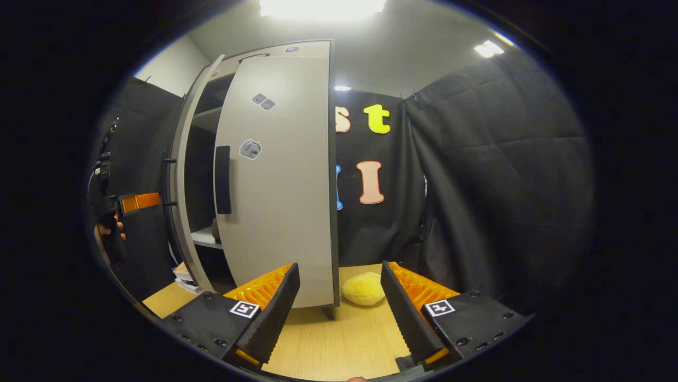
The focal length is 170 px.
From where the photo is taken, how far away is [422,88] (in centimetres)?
86.7

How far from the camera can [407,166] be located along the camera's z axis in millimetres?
1079

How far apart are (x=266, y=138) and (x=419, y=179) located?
0.974m

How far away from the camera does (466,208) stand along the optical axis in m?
0.667

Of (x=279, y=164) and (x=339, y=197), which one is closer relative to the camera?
(x=279, y=164)

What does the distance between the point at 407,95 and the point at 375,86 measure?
0.967ft

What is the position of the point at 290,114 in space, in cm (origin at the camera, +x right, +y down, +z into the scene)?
(-10.8, -19.5, 31.5)

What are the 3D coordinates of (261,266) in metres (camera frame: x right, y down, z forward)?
(-0.178, 0.181, 0.322)

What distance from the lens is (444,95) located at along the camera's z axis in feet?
2.283

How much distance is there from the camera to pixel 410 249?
1.033 metres

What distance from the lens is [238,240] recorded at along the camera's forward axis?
30.2 cm

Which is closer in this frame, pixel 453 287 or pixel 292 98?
pixel 292 98

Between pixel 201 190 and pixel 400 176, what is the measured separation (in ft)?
3.687

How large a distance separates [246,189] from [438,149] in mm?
976

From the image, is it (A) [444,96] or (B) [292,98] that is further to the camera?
(A) [444,96]

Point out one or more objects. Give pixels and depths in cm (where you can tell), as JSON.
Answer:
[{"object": "wooden table", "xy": [344, 339]}, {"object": "white shelf", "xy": [204, 239], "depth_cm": 39.1}]

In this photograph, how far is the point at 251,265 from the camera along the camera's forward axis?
1.033 feet

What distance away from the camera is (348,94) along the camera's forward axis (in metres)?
1.062
